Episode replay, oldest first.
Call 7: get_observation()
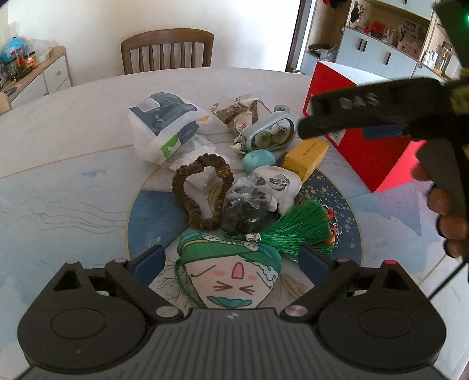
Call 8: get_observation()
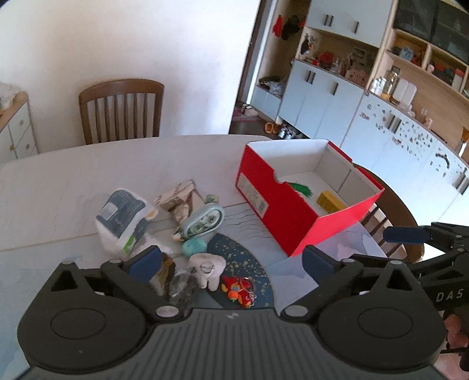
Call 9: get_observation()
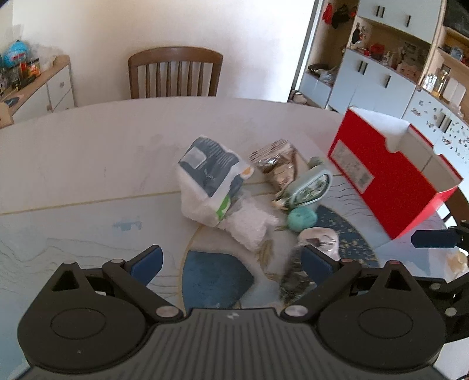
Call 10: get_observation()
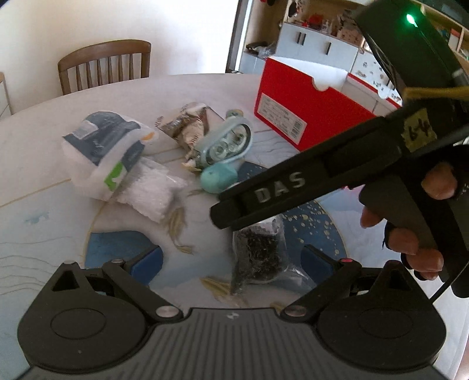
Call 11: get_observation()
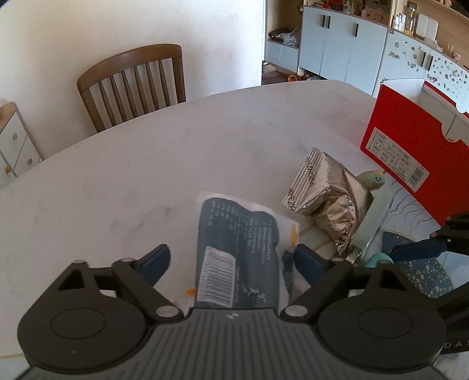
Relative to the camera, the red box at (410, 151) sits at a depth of 20.5 centimeters.
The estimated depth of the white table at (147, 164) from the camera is 26.2 centimeters.
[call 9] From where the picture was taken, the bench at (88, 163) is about 27.8 centimeters away.
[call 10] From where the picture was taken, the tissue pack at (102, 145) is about 16.9 centimeters away.
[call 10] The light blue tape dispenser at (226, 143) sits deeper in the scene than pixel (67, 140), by 10.2 centimeters.
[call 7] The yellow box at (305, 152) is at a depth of 24.6 centimeters.
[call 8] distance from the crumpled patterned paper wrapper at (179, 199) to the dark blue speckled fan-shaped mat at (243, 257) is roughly 14.7 centimeters
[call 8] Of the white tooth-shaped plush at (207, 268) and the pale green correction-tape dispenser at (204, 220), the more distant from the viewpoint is the pale green correction-tape dispenser.
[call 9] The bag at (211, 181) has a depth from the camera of 21.6 centimeters.
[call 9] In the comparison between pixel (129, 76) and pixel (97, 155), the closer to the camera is pixel (97, 155).
